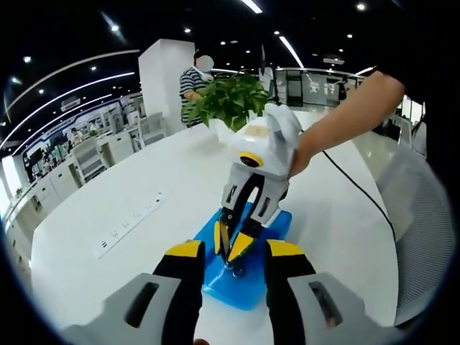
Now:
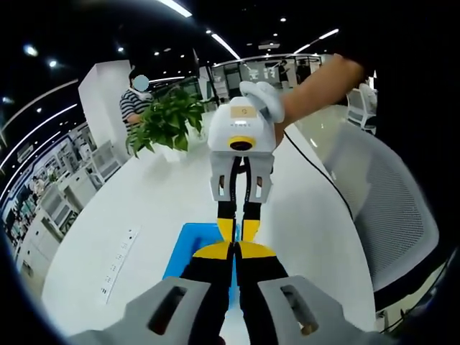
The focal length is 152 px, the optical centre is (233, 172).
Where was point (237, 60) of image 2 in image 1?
[300, 68]
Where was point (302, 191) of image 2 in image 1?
[355, 203]
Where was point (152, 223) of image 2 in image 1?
[188, 192]
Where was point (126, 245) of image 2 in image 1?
[150, 206]
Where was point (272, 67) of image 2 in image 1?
[332, 84]
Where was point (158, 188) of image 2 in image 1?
[204, 162]
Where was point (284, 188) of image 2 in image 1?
[338, 195]
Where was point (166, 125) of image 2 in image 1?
[228, 103]
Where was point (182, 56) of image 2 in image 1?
[247, 51]
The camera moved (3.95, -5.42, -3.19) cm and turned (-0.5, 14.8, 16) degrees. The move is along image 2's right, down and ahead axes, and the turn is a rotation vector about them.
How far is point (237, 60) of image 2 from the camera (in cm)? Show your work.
Match in image 1: (300, 68)
Lens distortion: too large to triangulate
Depth by eye ≈ 472.6 cm
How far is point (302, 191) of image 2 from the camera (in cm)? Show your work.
Match in image 1: (355, 203)
Lens distortion: too large to triangulate
Depth by eye ≈ 37.9 cm
